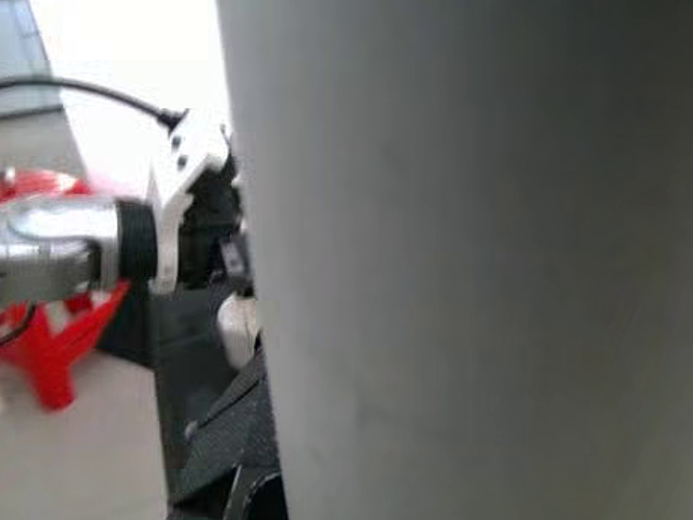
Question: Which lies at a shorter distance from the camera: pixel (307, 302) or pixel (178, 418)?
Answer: The closer one is pixel (307, 302).

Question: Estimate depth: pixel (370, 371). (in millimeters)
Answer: 52 mm or so.

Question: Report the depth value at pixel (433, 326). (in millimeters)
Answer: Maybe 47 mm.

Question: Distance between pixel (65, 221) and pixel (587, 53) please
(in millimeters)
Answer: Just about 355 mm.

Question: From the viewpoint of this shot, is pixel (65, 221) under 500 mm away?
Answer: yes

